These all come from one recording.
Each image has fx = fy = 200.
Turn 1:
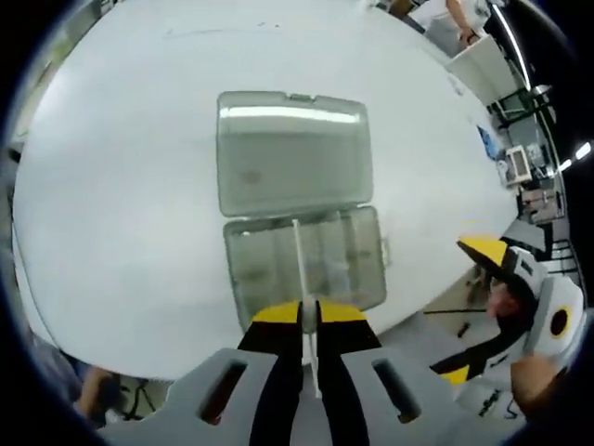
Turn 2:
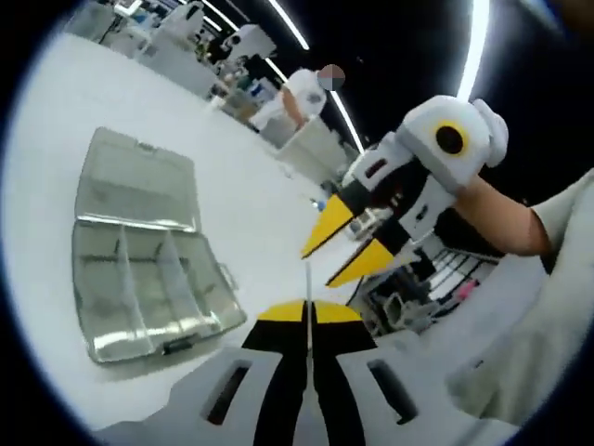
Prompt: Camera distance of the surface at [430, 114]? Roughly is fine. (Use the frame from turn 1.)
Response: 39cm.

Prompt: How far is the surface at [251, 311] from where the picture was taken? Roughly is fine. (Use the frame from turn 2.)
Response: 25cm.

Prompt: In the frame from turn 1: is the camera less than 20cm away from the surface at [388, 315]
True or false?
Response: False.

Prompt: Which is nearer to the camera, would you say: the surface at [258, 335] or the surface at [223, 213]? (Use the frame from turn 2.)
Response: The surface at [258, 335].

